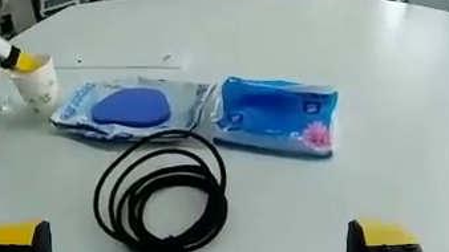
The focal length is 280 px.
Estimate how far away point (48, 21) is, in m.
1.025
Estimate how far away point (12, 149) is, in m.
0.348
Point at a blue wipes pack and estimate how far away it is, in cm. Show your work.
Location: (278, 114)
Edges: (271, 152), (278, 80)
Apparent size = sqrt((278 - 271)^2 + (152 - 80)^2) = 72 px
Actual size: about 8.2 cm
Depth = focal length * actual size / apparent size = 280 * 8.2 / 72 = 31.9 cm
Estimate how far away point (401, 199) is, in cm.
21.2
